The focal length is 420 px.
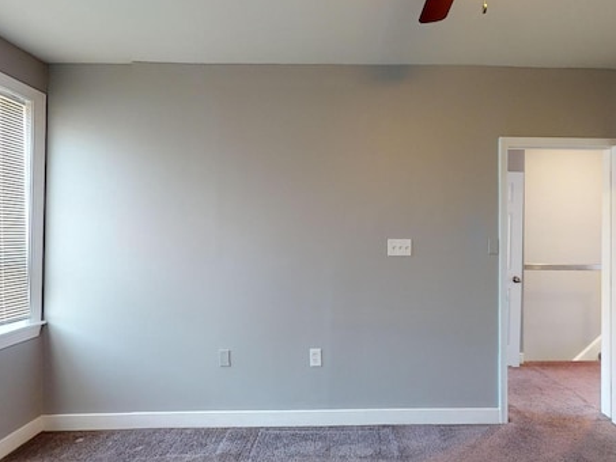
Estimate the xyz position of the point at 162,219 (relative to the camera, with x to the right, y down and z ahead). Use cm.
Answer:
(-99, -8, 299)

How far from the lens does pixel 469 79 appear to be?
9.50 feet

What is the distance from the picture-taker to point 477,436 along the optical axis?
270cm

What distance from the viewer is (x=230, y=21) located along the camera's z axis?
7.76 feet

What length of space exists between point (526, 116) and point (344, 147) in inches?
51.1

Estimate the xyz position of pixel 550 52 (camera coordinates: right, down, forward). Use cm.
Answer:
(156, -115, 262)

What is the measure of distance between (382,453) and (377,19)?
8.24ft

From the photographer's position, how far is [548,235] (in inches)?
169

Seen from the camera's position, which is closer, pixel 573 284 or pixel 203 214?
pixel 203 214

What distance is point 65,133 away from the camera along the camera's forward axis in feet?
9.86

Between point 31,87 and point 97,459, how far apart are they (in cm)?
238

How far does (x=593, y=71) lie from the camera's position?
2.86 meters

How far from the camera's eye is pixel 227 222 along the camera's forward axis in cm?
297

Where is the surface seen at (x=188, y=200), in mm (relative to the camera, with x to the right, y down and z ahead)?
(-818, -211, 2981)

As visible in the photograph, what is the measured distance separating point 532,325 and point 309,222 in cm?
289

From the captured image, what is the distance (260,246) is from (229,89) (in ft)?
3.65

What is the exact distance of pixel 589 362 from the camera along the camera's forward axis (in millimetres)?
4230

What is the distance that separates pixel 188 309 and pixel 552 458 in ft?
8.12

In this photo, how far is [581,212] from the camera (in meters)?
4.27

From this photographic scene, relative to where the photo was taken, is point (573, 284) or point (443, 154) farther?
point (573, 284)

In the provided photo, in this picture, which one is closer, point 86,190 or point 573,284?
point 86,190
